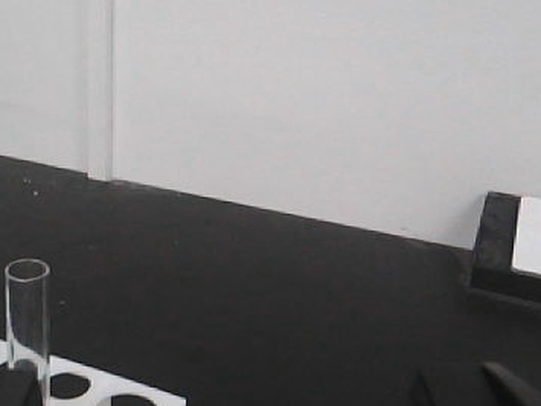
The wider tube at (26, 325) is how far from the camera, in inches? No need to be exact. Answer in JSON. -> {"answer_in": 12}
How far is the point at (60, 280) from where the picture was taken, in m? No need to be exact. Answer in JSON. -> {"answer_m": 0.66}
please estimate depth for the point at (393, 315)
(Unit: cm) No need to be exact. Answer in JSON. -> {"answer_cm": 66}
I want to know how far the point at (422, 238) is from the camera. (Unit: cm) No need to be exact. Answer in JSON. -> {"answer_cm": 82}
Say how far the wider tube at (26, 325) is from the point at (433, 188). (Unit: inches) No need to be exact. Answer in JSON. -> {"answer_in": 22}
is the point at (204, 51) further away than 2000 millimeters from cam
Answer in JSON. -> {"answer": false}
